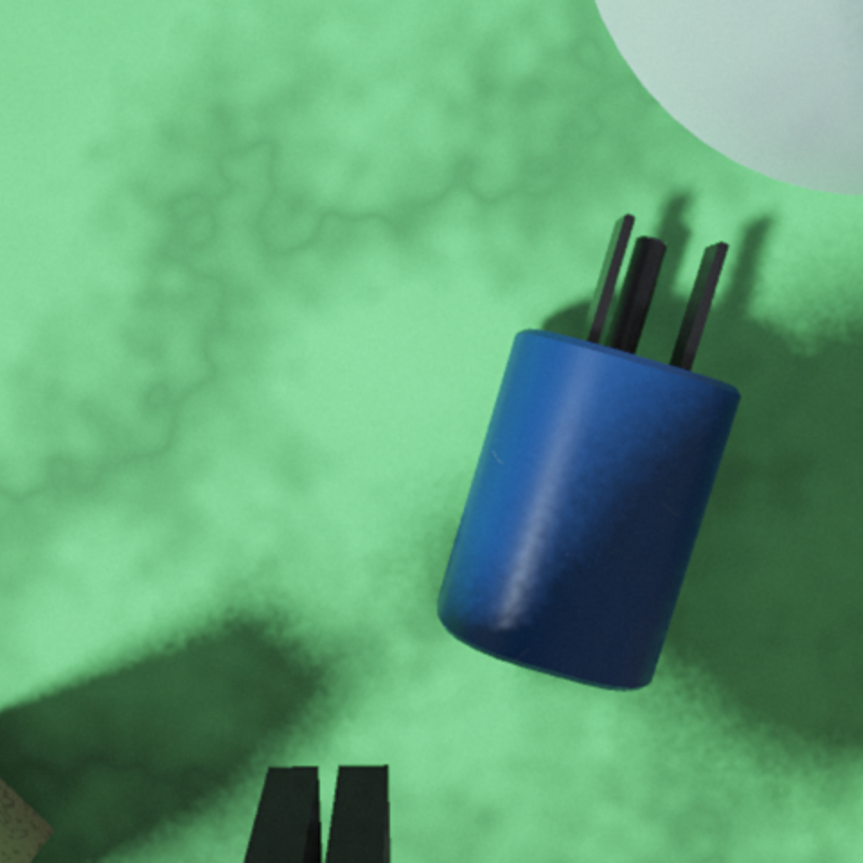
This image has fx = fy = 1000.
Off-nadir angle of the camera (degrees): 5
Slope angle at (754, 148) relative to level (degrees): 89
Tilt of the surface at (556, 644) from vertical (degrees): 90
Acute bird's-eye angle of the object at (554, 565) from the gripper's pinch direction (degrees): 73
